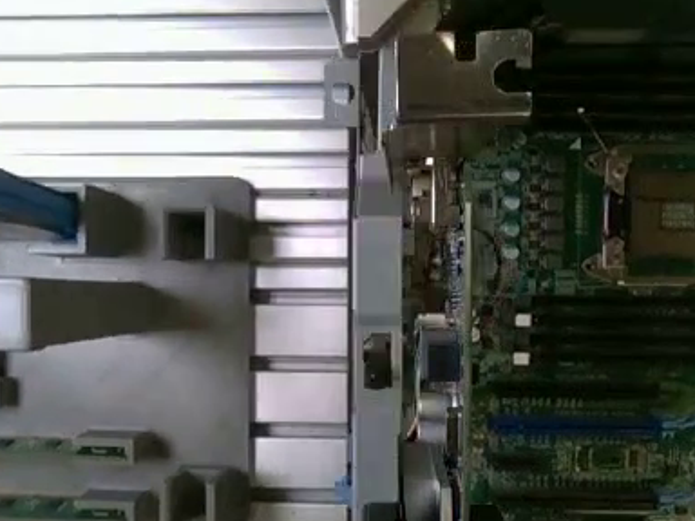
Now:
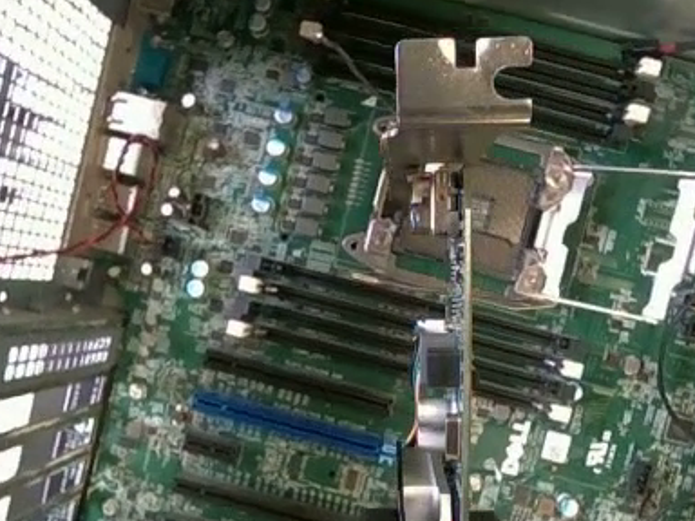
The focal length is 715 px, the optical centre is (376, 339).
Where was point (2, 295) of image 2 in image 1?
hidden
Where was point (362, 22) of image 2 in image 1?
[557, 81]
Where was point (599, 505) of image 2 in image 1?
out of view
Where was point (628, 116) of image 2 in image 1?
out of view
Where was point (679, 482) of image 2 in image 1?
out of view
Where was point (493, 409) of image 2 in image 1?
out of view
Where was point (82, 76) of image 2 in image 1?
hidden
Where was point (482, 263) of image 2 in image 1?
out of view
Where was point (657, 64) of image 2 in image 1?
out of view
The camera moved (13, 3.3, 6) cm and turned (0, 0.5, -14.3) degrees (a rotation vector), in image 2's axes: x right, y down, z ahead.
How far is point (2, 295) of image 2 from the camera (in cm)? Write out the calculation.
In image 1: hidden, so can't triangulate
Depth ≈ 26.5 cm
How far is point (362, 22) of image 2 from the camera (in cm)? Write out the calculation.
In image 1: (557, 81)
Lens distortion: small
Corrected for the turn = (557, 81) rotated by (0, -0.5, 14.3) degrees = (608, 133)
Disparity in x = 608 - 362 = 246 px
Pixels from centre = 608 - 376 = 232 px
Depth = (focal length · move right - pixels from centre · move ahead) / disparity = (715 · 13 - 232 · 6) / 246 = (9295 - 1392) / 246 = 7903 / 246 = 32.1 cm
